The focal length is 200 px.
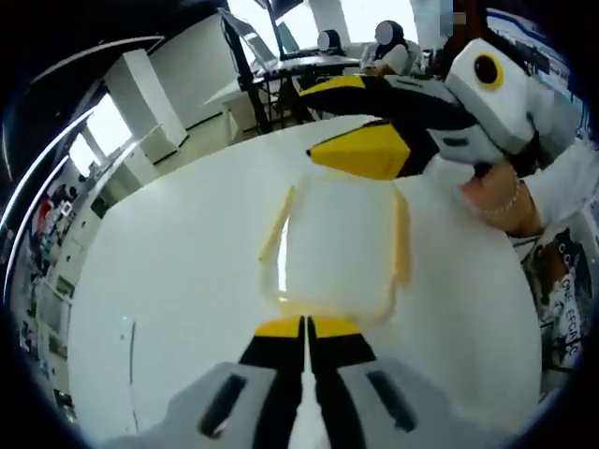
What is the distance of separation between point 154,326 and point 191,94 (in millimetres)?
4627

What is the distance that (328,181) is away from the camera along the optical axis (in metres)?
0.280

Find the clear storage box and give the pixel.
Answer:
[338, 245]

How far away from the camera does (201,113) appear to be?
3435mm

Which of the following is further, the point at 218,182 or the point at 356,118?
the point at 356,118

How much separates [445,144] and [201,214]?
340 millimetres

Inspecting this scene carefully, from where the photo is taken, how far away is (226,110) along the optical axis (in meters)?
1.833

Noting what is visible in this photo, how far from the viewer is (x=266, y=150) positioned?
1.278 feet

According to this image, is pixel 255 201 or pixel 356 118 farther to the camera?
pixel 356 118

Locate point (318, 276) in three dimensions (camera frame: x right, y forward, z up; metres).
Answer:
(0.015, 0.195, -0.053)

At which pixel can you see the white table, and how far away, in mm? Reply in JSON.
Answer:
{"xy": [178, 272], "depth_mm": 240}

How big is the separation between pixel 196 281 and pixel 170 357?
114mm

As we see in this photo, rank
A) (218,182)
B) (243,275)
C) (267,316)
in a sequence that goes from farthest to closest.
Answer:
1. (218,182)
2. (243,275)
3. (267,316)

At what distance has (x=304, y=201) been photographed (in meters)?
0.266

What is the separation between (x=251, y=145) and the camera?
426 millimetres

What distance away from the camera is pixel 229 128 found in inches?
74.58

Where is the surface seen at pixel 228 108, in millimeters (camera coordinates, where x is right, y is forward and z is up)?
(-857, 1863, 1331)

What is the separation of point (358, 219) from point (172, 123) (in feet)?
13.493

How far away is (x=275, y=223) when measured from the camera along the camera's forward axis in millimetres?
254
